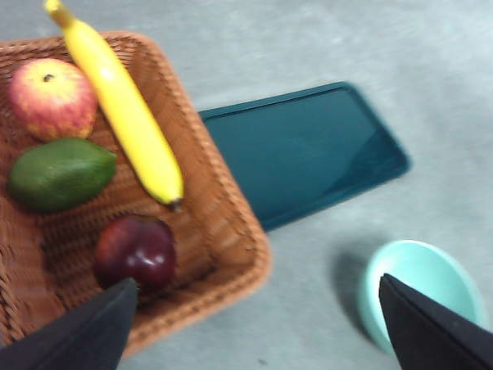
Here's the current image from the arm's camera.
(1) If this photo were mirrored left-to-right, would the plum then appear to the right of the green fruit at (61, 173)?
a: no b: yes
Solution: a
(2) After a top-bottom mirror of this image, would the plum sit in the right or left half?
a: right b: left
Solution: b
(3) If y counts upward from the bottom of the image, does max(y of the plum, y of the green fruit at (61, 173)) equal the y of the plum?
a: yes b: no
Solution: b
